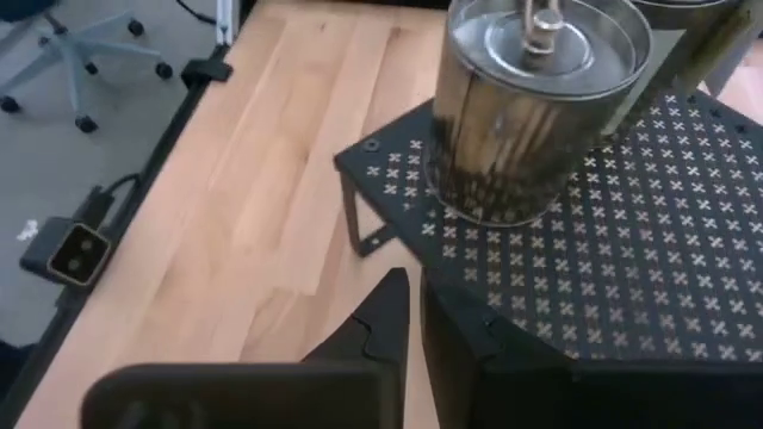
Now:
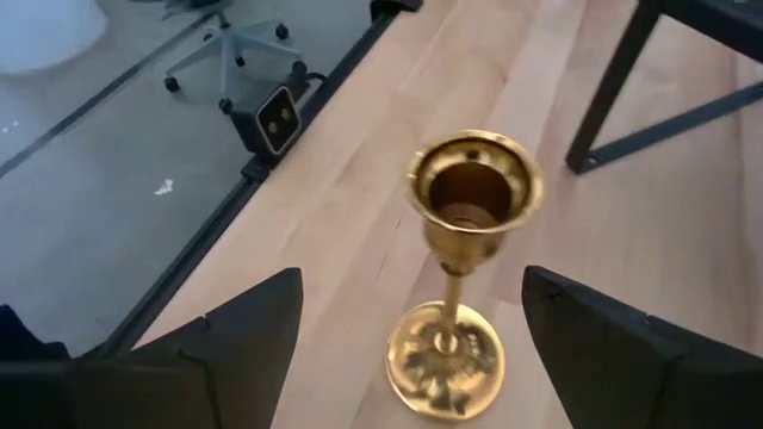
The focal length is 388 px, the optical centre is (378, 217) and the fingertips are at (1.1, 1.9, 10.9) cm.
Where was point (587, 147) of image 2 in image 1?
[357, 238]
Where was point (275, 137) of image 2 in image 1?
[79, 271]
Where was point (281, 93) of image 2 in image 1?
[76, 230]
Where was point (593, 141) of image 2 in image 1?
[358, 234]
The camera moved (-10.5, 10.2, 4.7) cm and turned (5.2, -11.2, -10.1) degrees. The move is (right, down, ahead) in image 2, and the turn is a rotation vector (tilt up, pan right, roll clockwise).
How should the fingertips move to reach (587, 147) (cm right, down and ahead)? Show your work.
Match in image 1: (357, 238)
Lens distortion: small
With the camera's turn undone = (357, 238) rotated by (-5.2, 11.2, 10.1) degrees = (426, 276)
Disparity in x = 426 - 587 = -161 px
Pixels from centre = 426 - 378 = 48 px
Depth = (focal length * move right - pixels from centre * move ahead) / disparity = (388 * (-10.5) - 48 * 4.7) / (-161) = (-4074 - 225.6) / (-161) = -4299.6 / (-161) = 26.7 cm
Right of the camera = (x - centre x) * depth / focal length = (587 - 378) * 26.7 / 388 = 14.4 cm
Down from the camera = (y - centre y) * depth / focal length = (147 - 217) * 26.7 / 388 = -4.8 cm
From the fingertips = (right, down, depth) - fingertips = (14.4, -4.8, 26.7) - (1.1, 1.9, 10.9) = (13.3, -6.7, 15.8) cm
Is that point where the fingertips would close? no
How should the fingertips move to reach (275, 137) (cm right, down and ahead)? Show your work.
Match in image 1: (79, 271)
Lens distortion: small
With the camera's turn undone = (79, 271) rotated by (-5.2, 11.2, 10.1) degrees = (176, 257)
Disparity in y = 257 - 137 = 120 px
Pixels from centre = 257 - 217 = 40 px
Depth = (focal length * move down - pixels from centre * move ahead) / disparity = (388 * 10.2 - 40 * 4.7) / 120 = (3957.6 - 188) / 120 = 3769.6 / 120 = 31.4 cm
Right of the camera = (x - centre x) * depth / focal length = (275 - 378) * 31.4 / 388 = -8.3 cm
Down from the camera = (y - centre y) * depth / focal length = (137 - 217) * 31.4 / 388 = -6.5 cm
From the fingertips = (right, down, depth) - fingertips = (-8.3, -6.5, 31.4) - (1.1, 1.9, 10.9) = (-9.4, -8.4, 20.5) cm
Is that point where the fingertips would close? no
